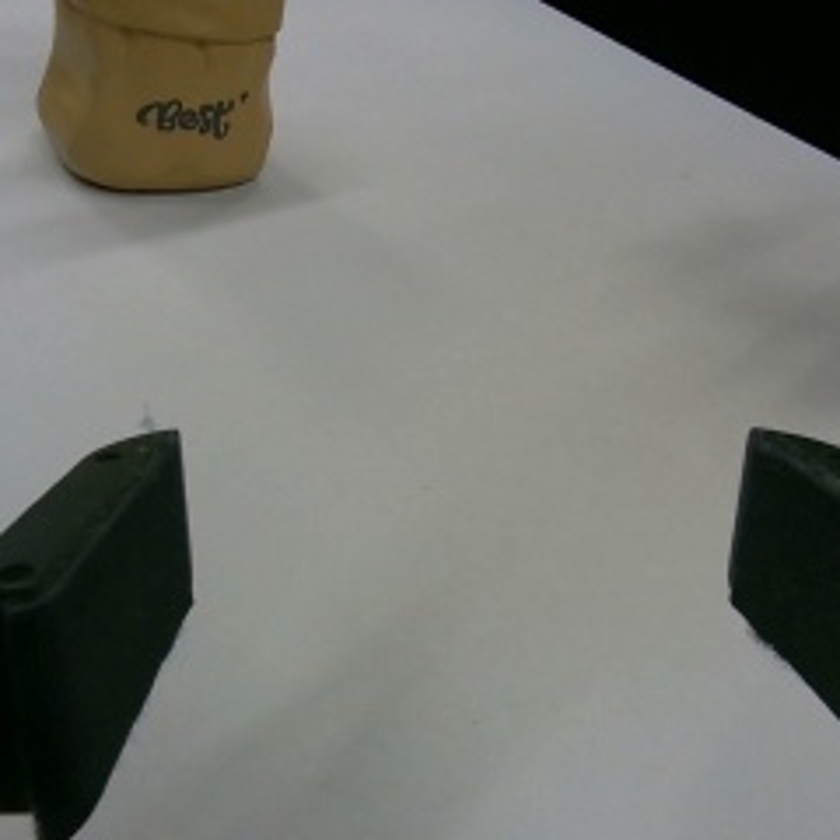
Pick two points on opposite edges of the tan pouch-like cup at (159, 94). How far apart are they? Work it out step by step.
Real size ≈ 7.9 cm
Endpoints: (40, 94), (267, 94)
Size in the image = 267 − 40 = 227 px
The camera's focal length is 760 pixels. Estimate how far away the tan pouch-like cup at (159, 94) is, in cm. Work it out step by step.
Depth = focal length × real size ÷ size in the image = 760 × 7.9 ÷ 227 = 26.4 cm
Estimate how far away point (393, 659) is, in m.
0.17
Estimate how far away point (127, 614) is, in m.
0.08
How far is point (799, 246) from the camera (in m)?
0.39
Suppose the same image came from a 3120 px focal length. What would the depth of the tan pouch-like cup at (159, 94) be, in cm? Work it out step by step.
Depth = focal length × real size ÷ size in the image = 3120 × 7.9 ÷ 227 = 108.6 cm
